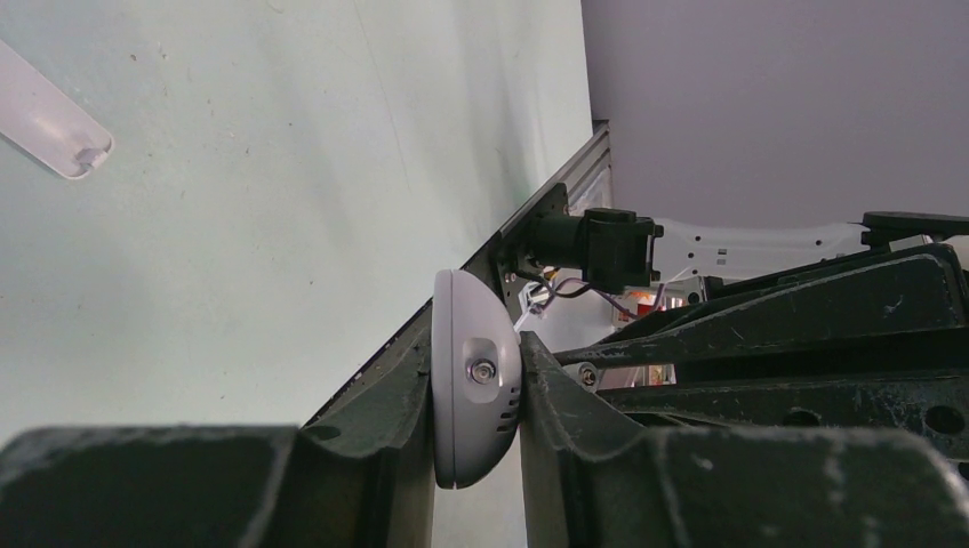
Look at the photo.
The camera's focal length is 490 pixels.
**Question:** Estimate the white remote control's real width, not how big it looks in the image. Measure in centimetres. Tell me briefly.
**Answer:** Around 1.9 cm across.

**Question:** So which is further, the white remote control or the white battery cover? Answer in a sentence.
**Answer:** That would be the white battery cover.

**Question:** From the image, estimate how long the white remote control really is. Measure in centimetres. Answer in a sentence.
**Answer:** I'd say 4.4 cm.

